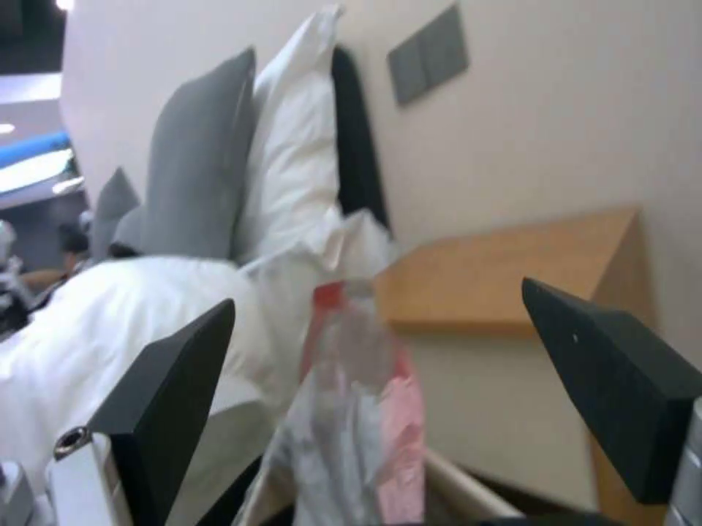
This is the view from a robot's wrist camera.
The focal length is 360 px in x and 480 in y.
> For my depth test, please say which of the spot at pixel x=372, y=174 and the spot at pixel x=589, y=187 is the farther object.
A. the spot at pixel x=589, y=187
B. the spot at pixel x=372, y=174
B
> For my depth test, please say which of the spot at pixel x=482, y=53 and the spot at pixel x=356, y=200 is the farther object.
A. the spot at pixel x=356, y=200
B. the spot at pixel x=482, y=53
A
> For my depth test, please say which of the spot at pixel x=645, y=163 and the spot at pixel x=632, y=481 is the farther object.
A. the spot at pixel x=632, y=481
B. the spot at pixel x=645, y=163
B
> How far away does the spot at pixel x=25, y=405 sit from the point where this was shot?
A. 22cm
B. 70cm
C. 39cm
C
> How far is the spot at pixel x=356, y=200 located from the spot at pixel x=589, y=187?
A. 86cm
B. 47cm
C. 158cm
B
